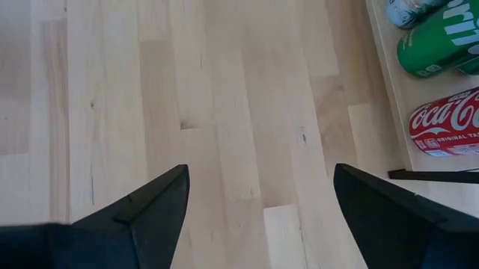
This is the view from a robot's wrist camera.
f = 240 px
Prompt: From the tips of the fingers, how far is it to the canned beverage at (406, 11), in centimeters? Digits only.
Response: 32.1

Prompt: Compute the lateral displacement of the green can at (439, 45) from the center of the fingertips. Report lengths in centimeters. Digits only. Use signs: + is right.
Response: +20.1

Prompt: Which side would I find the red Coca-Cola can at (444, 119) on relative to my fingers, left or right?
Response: right

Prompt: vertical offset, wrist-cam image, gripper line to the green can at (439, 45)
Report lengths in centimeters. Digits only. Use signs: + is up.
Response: +5.5

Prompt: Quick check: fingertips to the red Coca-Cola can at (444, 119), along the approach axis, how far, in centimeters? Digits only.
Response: 14.1

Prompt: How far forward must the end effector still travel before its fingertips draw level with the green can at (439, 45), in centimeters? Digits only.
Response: 17.5

